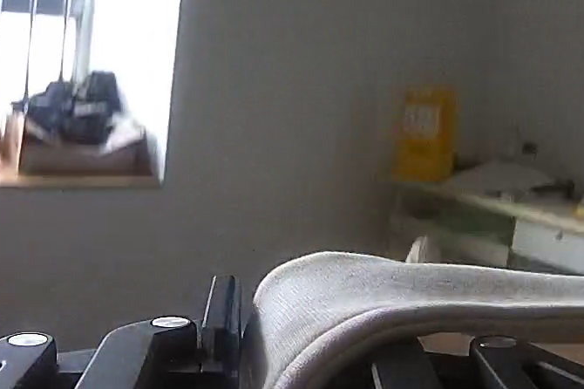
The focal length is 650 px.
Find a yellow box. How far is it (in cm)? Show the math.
Position in the image: (423, 131)
Opposite edges: (422, 182), (426, 87)
Size in the image = √((426 − 422)² + (182 − 87)²) = 95 px
Actual size ≈ 27.1 cm
Depth = focal length × actual size / size in the image = 650 × 27.1 / 95 = 185.4 cm
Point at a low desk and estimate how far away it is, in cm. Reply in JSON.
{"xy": [532, 214], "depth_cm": 151.7}
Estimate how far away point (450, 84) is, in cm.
204.1
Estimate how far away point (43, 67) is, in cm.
212.1
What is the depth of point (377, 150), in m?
1.920
